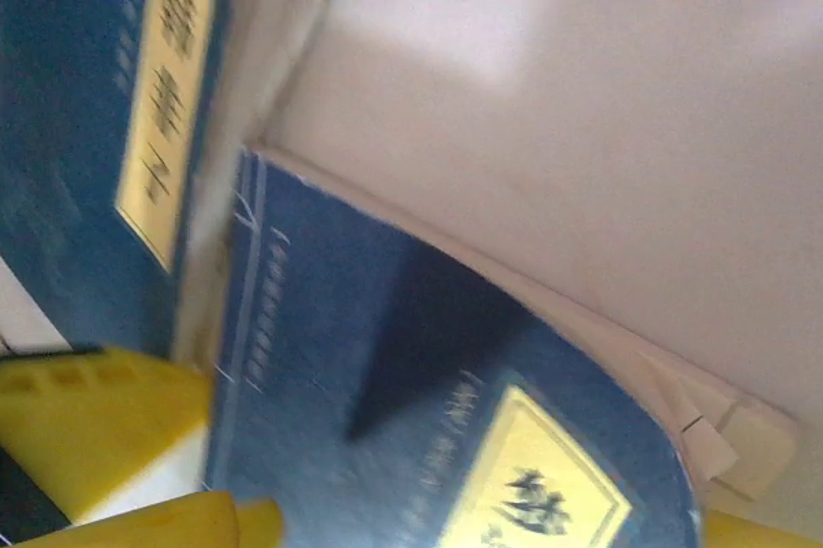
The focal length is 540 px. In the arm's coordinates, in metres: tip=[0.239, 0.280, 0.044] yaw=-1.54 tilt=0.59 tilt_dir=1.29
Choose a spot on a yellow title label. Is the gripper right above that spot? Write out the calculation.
Yellow title label: pixel (522, 517)
Going straight down, the gripper lands at: (488, 463)
Gap right in the picture ≈ 0.009 m
Gap up in the picture ≈ -0.009 m
Picture right, in the arm's axes = (cos(yaw), sin(yaw)) = (cos(-1.54), sin(-1.54)) = (0.031, -1.000)
Picture up, in the arm's axes = (-sin(yaw), cos(yaw)) = (1.000, 0.031)
Move = gap right × picture right + gap up × picture up = 0.009 × (0.031, -1.000) + (-0.009) × (1.000, 0.031) = (-0.009, -0.009) m
Target = tip + move = (0.239, 0.280) + (-0.009, -0.009) = (0.230, 0.271) m
Length of the move = √((-0.009)² + (-0.009)²) = 0.013 m
Lined up (within 0.02 m)? 0.013 < 0.02, so yes
